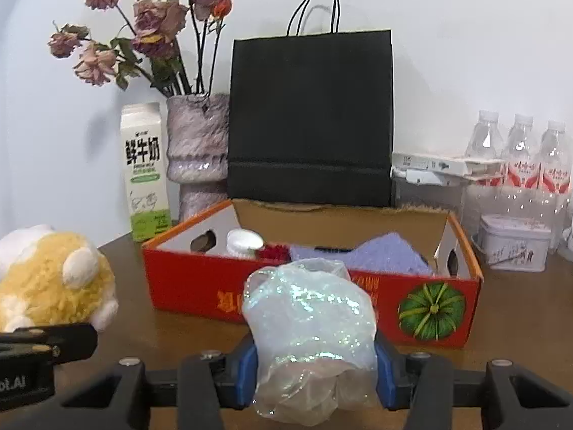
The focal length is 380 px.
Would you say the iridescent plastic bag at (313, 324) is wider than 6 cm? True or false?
false
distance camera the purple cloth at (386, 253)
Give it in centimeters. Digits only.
39.9
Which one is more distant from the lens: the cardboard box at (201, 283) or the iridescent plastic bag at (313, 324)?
cardboard box
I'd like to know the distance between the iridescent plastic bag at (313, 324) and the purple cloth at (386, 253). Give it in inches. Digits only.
11.3
